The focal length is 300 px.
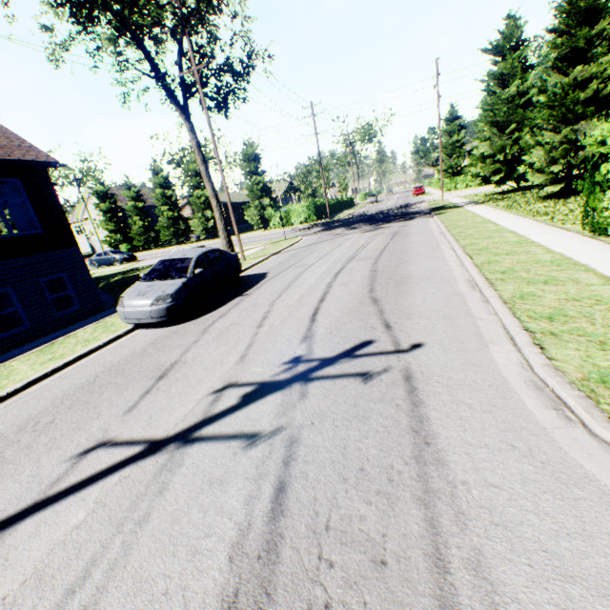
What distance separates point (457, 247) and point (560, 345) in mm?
6986

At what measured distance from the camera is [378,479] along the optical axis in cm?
271

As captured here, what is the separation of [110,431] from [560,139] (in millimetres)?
22455

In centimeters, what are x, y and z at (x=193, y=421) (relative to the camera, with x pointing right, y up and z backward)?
(-147, -154, -403)

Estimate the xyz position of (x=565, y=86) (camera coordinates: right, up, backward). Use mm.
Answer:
(12513, 10500, -14641)

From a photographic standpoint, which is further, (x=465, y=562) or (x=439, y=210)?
(x=439, y=210)

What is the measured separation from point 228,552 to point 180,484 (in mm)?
973

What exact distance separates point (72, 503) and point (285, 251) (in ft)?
52.6

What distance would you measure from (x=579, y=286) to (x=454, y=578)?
18.9 feet

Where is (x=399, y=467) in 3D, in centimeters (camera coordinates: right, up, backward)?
(87, -148, -278)

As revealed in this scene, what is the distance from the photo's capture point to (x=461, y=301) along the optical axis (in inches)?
243

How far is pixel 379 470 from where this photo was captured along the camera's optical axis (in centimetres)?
279

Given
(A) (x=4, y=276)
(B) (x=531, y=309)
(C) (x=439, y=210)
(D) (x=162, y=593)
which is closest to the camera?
(D) (x=162, y=593)

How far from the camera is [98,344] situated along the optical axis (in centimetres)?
760

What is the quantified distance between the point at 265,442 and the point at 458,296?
507cm

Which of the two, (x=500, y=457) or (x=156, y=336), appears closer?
(x=500, y=457)

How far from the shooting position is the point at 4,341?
432 inches

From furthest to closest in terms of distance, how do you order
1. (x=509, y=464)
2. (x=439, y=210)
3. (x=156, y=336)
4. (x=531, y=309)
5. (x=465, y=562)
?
(x=439, y=210)
(x=156, y=336)
(x=531, y=309)
(x=509, y=464)
(x=465, y=562)

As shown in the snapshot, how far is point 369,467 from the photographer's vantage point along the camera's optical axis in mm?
2846

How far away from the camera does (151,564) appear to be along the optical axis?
2383 mm

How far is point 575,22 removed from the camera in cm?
1405

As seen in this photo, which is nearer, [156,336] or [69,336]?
[156,336]

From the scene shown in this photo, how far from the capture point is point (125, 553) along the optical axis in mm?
2508
